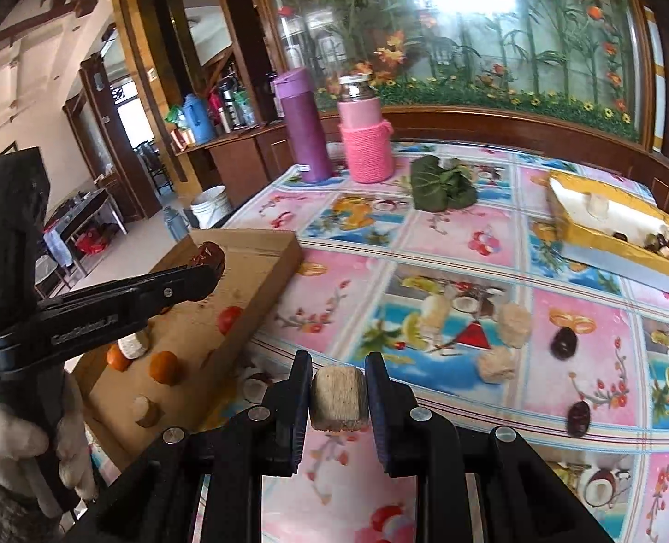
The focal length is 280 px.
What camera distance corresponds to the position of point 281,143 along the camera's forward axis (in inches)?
56.43

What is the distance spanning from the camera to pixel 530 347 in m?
0.187

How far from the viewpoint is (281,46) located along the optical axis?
1113 mm

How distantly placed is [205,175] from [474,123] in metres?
1.882

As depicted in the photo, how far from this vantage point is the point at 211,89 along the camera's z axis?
1.596 metres

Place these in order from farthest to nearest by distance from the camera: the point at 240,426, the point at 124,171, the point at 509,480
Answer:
the point at 124,171 → the point at 240,426 → the point at 509,480

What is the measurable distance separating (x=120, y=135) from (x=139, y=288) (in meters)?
3.919

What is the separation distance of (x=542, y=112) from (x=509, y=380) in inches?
49.21

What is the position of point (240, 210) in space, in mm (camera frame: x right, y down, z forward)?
(-168, -111, 480)

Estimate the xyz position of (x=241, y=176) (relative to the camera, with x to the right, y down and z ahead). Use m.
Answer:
(-0.570, -0.590, 1.607)

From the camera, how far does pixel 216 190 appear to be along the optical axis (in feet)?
6.353

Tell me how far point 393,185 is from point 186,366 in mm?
398

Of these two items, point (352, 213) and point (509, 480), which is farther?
point (352, 213)

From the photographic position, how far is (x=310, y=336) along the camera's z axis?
0.251 metres

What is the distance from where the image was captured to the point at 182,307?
314mm

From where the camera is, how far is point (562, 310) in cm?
20.1

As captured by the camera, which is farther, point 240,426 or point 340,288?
point 340,288

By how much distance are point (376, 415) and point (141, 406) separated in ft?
0.769

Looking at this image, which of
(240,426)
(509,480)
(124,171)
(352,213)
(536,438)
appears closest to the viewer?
(509,480)

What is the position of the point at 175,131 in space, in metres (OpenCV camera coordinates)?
(-1.141, -1.026, 1.628)

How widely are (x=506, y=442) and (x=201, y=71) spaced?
2511 millimetres

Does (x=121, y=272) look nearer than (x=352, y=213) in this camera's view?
No

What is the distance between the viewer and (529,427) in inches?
5.55
